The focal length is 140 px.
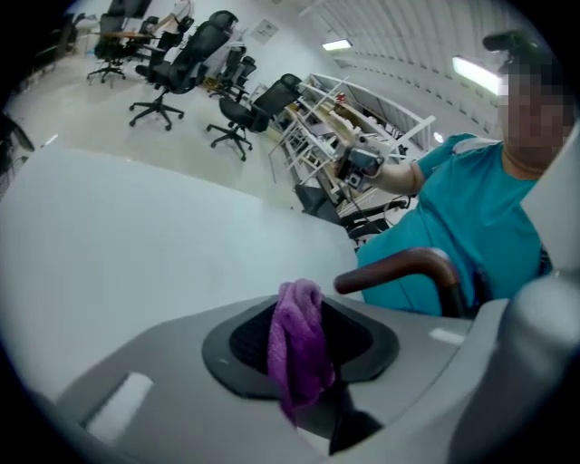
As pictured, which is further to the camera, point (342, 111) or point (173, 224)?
point (342, 111)

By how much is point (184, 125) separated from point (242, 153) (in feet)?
2.616

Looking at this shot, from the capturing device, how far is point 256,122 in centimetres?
121.3

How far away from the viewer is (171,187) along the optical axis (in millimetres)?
146

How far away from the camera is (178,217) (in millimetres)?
141

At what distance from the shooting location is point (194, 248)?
14.2 centimetres

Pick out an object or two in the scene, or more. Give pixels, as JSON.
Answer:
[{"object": "cloth", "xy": [299, 349]}, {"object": "handle", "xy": [408, 267]}]

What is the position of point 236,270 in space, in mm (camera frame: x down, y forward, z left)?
(52, 167, 73)

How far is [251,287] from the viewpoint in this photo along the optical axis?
17.1cm

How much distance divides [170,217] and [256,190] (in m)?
1.440

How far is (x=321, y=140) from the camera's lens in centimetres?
163.4

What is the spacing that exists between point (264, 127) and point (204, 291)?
69.88 inches

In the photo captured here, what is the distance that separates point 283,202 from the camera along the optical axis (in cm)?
172.8

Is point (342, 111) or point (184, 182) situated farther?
point (342, 111)

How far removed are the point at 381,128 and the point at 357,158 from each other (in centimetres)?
178.1

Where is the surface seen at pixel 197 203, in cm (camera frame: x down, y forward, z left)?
(-3.7, 16.6, 13.1)

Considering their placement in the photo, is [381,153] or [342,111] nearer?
[381,153]

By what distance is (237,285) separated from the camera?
160 millimetres
